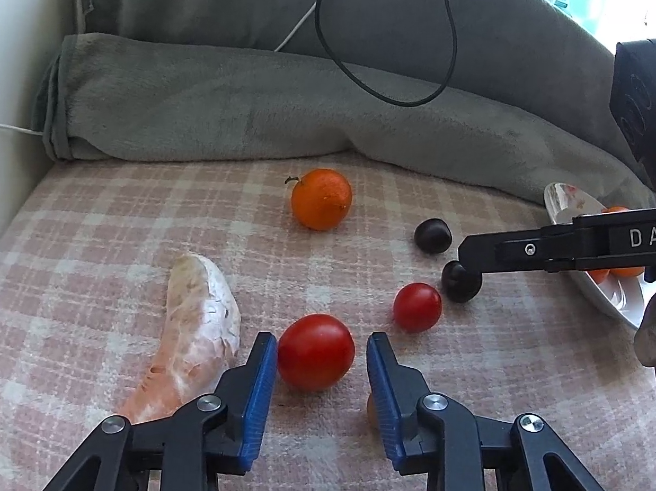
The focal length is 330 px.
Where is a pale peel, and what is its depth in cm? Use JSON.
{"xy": [196, 330], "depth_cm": 11.6}
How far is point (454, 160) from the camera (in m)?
0.25
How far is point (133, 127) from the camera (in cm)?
19.6
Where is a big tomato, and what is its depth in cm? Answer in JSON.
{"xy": [317, 351], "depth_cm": 12.0}
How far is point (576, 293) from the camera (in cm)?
20.8
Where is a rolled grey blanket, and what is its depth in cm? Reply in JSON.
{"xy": [249, 112], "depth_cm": 21.1}
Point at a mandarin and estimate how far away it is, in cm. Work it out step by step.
Position in the image: (321, 198)
Endpoints: (291, 209), (352, 189)
Span in pixels = sqrt((352 - 291)^2 + (209 - 189)^2) = 64 px
Actual span ≈ 3.7 cm
Distance from the camera = focal length * actual span / span in pixels = 330 * 3.7 / 64 = 19.1 cm
